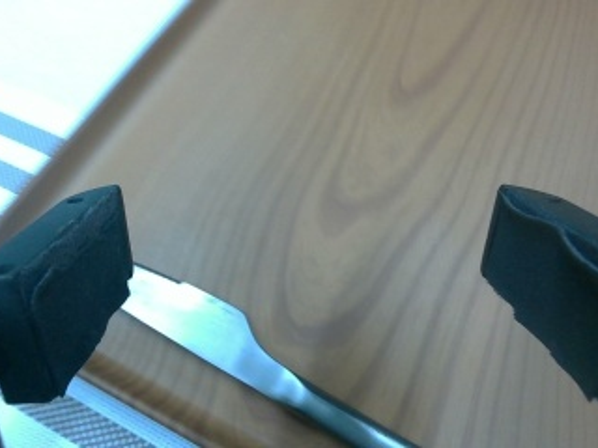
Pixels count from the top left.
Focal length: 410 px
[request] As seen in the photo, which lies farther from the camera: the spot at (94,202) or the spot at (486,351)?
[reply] the spot at (486,351)
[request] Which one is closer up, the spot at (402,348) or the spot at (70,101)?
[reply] the spot at (402,348)
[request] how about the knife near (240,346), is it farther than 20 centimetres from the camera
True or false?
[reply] false
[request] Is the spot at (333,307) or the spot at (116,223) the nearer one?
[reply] the spot at (116,223)
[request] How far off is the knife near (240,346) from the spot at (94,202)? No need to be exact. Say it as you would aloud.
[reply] nine centimetres
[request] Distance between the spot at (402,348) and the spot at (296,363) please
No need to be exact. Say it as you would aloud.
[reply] four centimetres
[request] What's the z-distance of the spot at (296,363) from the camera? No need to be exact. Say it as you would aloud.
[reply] fifteen centimetres
